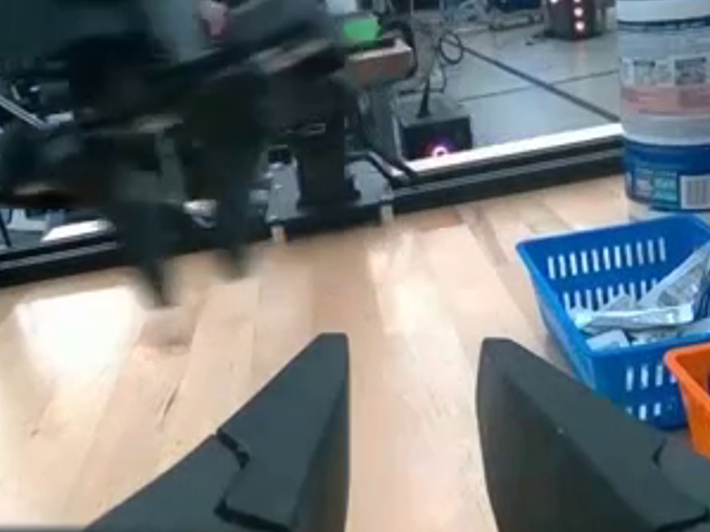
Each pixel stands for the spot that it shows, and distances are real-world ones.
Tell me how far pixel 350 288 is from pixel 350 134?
0.202 m

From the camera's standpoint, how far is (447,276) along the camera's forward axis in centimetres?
63.3

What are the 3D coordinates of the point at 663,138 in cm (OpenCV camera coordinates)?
(22.7, -9.4, 56.8)

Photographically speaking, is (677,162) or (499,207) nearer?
(677,162)

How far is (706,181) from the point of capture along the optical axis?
56.6cm

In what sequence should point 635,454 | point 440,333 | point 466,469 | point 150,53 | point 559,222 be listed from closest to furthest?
point 635,454 → point 150,53 → point 466,469 → point 440,333 → point 559,222

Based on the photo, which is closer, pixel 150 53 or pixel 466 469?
pixel 150 53

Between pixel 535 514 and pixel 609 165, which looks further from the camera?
pixel 609 165

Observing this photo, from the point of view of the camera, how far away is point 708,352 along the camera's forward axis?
356mm

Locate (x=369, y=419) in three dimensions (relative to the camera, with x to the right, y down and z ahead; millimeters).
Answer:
(8, 90, 453)

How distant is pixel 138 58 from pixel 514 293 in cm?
36.2

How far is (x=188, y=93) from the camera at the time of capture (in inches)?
12.70

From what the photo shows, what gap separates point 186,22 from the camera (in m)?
0.321

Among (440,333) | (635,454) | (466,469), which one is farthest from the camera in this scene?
(440,333)

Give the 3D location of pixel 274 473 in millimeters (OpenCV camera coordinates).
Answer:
(-7, 18, 66)

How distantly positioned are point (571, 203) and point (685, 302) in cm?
28.3

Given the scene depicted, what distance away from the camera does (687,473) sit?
0.221 feet

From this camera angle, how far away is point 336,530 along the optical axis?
8.7 centimetres

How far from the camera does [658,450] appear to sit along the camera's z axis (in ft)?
0.236

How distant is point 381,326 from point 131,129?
0.285m

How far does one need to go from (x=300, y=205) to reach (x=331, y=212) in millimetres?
41

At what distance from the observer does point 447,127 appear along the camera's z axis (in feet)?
7.761

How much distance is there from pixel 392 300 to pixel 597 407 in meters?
0.526
